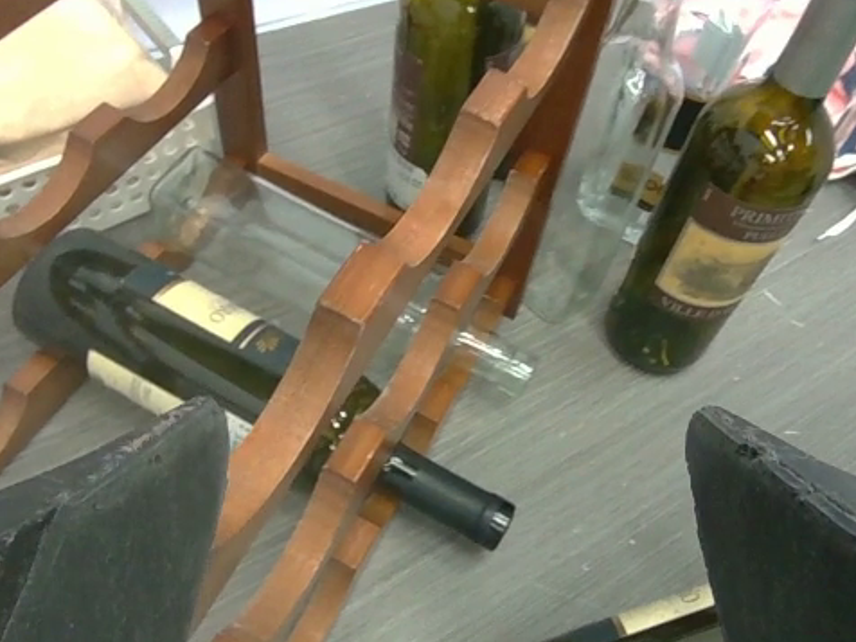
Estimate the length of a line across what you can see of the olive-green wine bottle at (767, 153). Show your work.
True size ≈ 7.0 cm
Edge pixels: (701, 111), (819, 186)
Size in pixels = √((819 − 701)² + (186 − 111)²) = 140 px
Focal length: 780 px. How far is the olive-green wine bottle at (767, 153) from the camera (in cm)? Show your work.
Depth = focal length × true size / size in pixels = 780 × 7.0 / 140 = 39.0 cm
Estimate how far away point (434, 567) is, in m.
0.440
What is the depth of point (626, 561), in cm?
45.7
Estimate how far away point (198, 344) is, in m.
0.409
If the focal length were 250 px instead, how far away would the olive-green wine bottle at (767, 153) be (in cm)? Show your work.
Depth = focal length × true size / size in pixels = 250 × 7.0 / 140 = 12.5 cm
